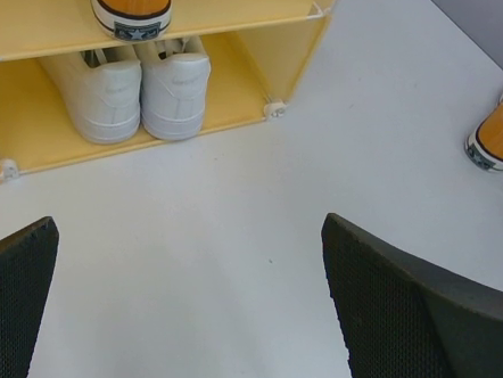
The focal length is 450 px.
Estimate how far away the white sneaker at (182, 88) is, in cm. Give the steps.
Actual span ≈ 6.9 cm
Edges: (142, 92), (206, 86)
Span in pixels = √((206 − 142)² + (92 − 86)²) = 64 px
Depth = focal length × actual span ÷ span in pixels = 450 × 6.9 ÷ 64 = 48.5 cm
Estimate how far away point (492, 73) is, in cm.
72.8
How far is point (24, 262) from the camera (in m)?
0.12
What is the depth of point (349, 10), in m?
0.76
